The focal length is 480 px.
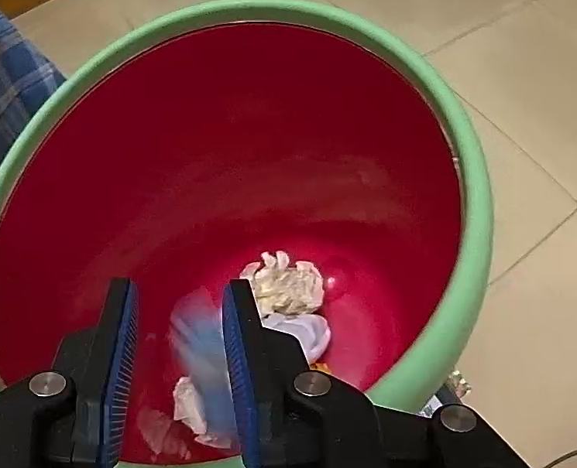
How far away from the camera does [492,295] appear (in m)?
0.70

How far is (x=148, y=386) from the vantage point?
1.102 feet

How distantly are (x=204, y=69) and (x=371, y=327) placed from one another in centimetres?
23.7

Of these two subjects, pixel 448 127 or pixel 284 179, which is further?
pixel 284 179

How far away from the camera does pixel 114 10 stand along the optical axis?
1.35 metres

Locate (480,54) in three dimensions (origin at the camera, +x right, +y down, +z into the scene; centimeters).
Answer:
(46.8, -39.4, 100.5)

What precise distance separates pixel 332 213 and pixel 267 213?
51mm

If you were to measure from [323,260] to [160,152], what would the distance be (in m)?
0.17

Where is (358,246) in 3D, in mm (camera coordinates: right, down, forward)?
(56, 10, 379)

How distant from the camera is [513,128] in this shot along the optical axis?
0.87 meters

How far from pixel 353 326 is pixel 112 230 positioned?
0.20 m

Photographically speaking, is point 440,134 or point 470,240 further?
point 440,134

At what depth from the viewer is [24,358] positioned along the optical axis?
0.20 meters

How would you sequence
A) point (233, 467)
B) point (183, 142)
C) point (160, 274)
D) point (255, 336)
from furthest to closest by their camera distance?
point (160, 274) → point (183, 142) → point (233, 467) → point (255, 336)

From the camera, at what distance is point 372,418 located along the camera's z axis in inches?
2.99

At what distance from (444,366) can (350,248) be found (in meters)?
0.26

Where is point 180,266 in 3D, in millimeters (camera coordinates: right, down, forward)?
(-84, 26, 373)

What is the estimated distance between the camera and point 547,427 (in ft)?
1.87

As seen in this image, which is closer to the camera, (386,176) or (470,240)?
(470,240)

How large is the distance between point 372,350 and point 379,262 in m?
0.07

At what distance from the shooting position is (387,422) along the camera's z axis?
81 mm

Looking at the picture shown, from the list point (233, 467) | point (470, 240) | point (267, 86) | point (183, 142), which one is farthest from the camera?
point (183, 142)

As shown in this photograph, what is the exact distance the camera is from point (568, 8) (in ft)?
3.50
